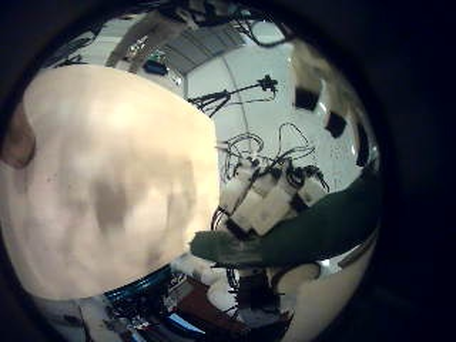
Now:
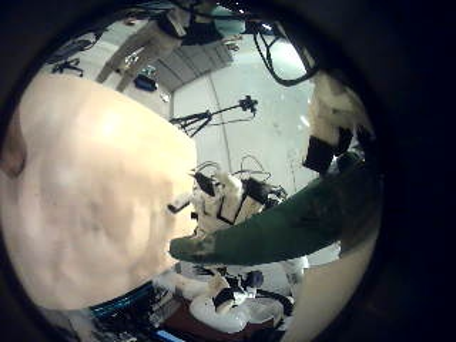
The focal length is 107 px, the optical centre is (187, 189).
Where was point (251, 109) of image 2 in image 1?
[271, 88]
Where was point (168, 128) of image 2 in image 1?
[186, 107]
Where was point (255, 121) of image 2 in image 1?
[277, 101]
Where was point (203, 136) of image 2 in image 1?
[221, 115]
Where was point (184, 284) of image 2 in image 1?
[203, 268]
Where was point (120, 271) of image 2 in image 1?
[137, 255]
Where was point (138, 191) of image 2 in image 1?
[156, 172]
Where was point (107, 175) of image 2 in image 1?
[122, 157]
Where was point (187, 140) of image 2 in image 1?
[206, 119]
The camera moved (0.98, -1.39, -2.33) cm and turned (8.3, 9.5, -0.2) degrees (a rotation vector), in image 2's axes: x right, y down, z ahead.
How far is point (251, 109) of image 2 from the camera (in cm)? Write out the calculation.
Same point in image 1: (271, 88)
Lens distortion: too large to triangulate
Estimated depth ≈ 53.5 cm
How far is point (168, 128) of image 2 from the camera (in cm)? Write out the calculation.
Same point in image 1: (186, 107)
Lens distortion: too large to triangulate
Estimated depth ≈ 49.6 cm
